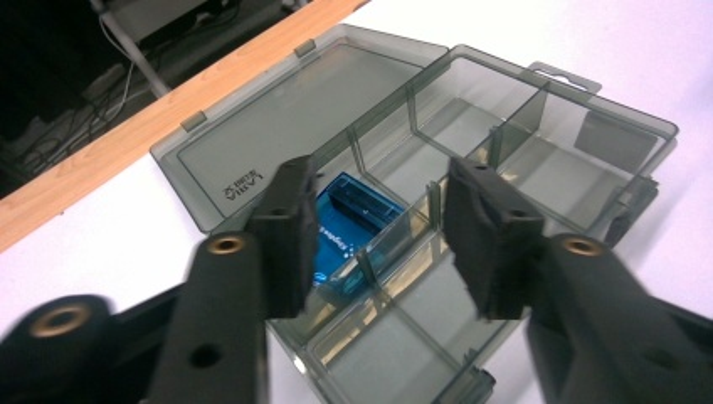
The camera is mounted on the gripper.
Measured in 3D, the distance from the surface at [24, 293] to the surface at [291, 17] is 363 millimeters.
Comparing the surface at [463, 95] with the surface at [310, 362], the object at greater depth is the surface at [463, 95].
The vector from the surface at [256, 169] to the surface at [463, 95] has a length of 158 millimeters.
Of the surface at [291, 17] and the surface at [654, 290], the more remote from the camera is the surface at [291, 17].
